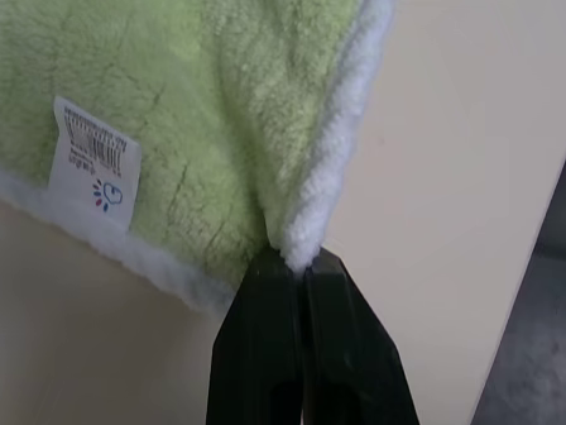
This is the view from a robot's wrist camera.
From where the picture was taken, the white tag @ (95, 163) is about 5.1 inches away.
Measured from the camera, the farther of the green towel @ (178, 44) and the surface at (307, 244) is the green towel @ (178, 44).
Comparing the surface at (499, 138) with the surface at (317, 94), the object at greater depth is the surface at (499, 138).
